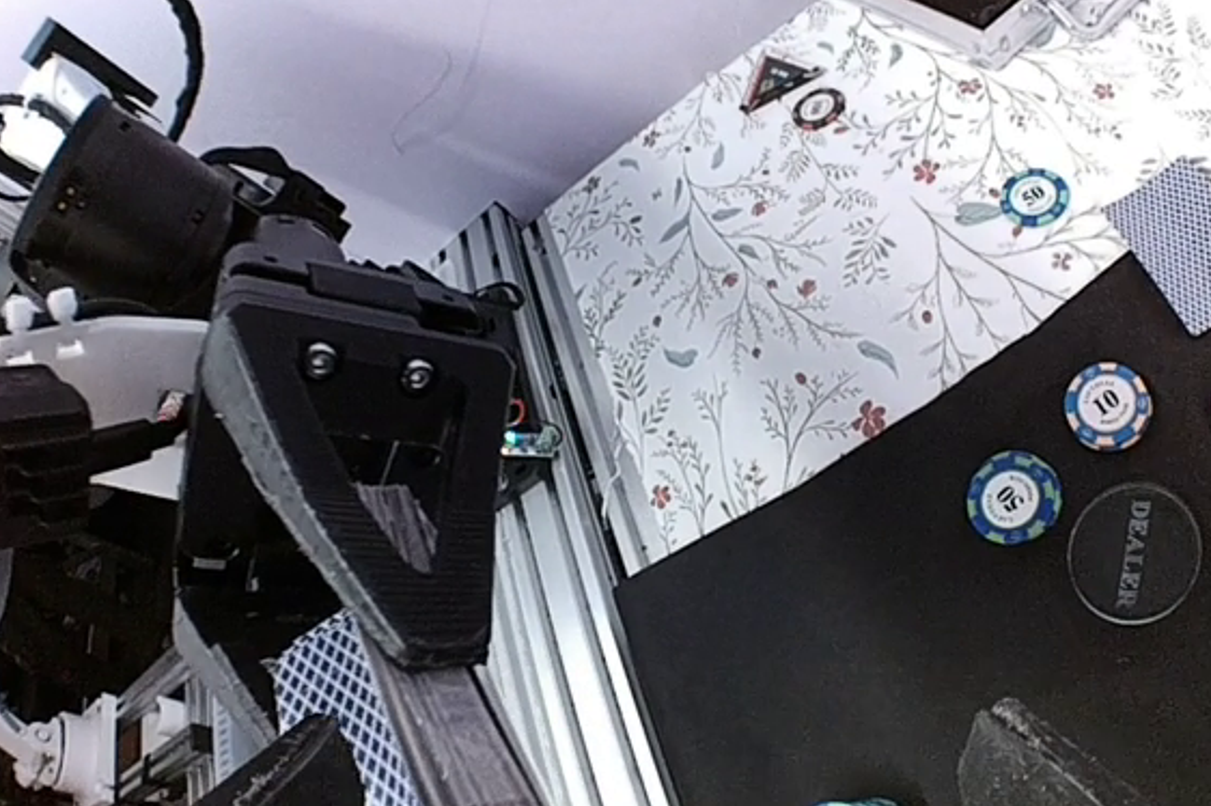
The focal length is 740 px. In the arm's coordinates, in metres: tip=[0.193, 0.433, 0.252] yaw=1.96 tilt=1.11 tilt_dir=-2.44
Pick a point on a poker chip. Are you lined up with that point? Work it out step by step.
Poker chip: at (1106, 397)
Spot straight below the gripper: (971, 764)
Error right in the image ≈ 0.095 m
Error up in the image ≈ 0.142 m
Image right, in the arm's axes = (cos(yaw), sin(yaw)) = (cos(1.96), sin(1.96)) = (-0.379, 0.925)
Image up, in the arm's axes = (-sin(yaw), cos(yaw)) = (-0.925, -0.379)
Move = error right · image right + error up · image up = 0.095 · (-0.379, 0.925) + 0.142 · (-0.925, -0.379) = (-0.167, 0.034) m
New position = tip + move = (0.193, 0.433) + (-0.167, 0.034) = (0.026, 0.467) m
Length of the move = √((-0.167)² + 0.034²) = 0.170 m
Lined up (within 0.02 m)? 0.170 ≥ 0.02, so no
